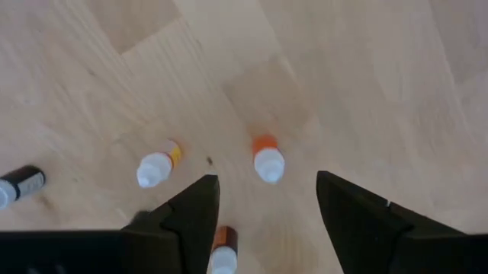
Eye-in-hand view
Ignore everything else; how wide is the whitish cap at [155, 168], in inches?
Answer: 0.8 inches
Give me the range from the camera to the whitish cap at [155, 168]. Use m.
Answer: 0.141 meters
